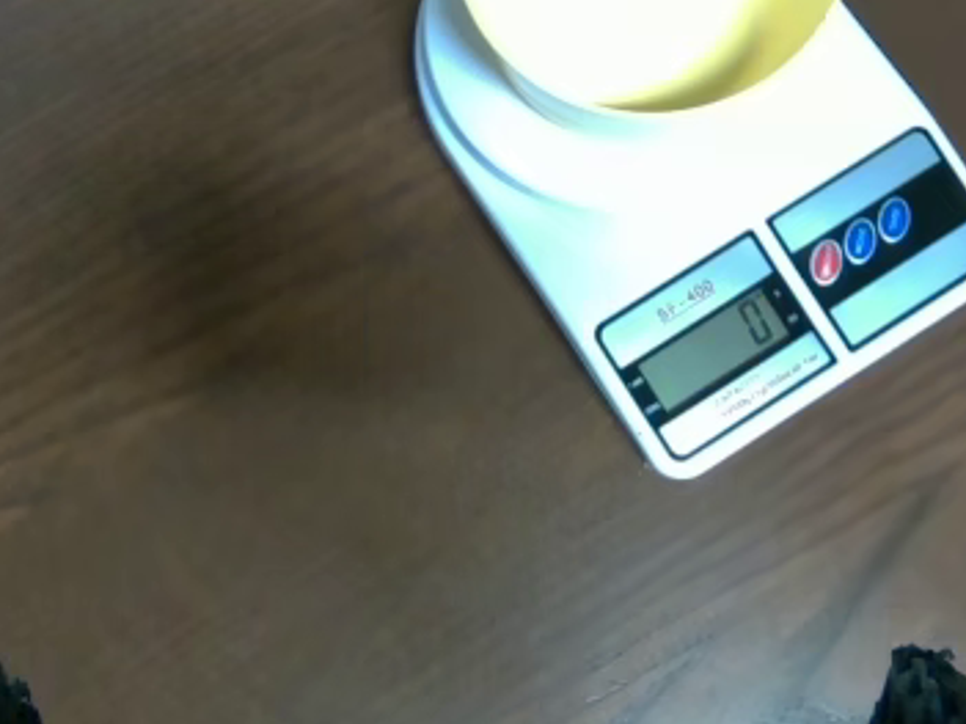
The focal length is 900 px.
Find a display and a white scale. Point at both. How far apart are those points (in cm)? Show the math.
Display: pixel (741, 331), depth ≈ 31.0 cm
White scale: pixel (741, 251), depth ≈ 31.3 cm
Gap in the image plane ≈ 2.8 cm
Depth gap = 31.3 − 31.0 = 0.3 cm
Distance = √(gap in the image plane² + depth gap²) = √(2.8² + 0.3²) = 2.8 cm
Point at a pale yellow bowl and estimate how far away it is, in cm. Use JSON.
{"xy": [650, 4], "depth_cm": 30.5}
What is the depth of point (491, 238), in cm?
33.9
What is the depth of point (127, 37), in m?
0.362
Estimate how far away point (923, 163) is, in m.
0.316
